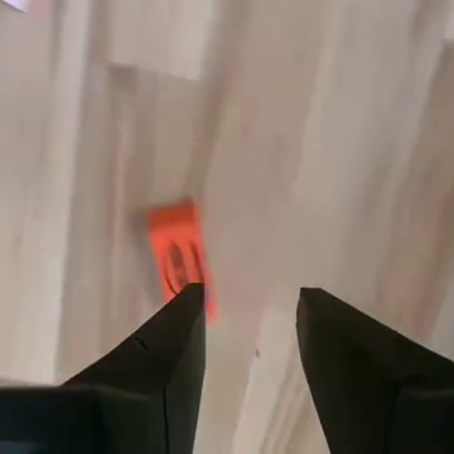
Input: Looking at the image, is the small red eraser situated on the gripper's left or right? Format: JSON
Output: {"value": "left"}
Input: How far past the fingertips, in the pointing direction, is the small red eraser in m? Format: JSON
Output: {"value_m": 0.060}
